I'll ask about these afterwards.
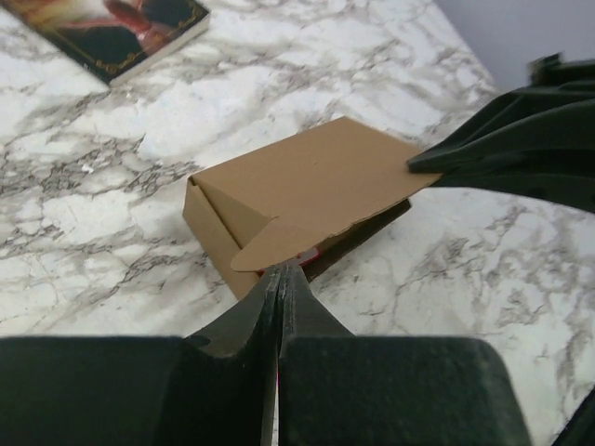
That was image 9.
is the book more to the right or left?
Left
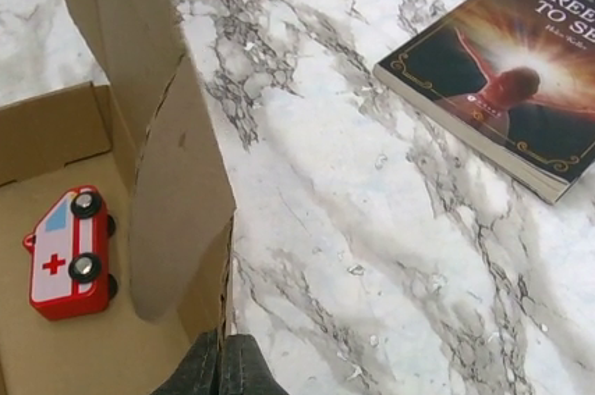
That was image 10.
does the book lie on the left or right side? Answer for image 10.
Right
